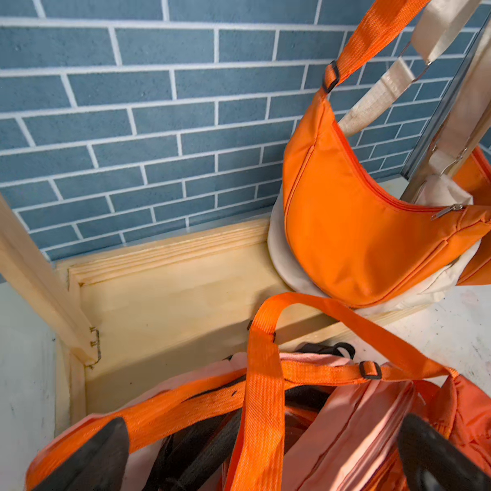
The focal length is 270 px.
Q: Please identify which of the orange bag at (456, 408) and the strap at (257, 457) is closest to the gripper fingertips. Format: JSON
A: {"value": "strap"}
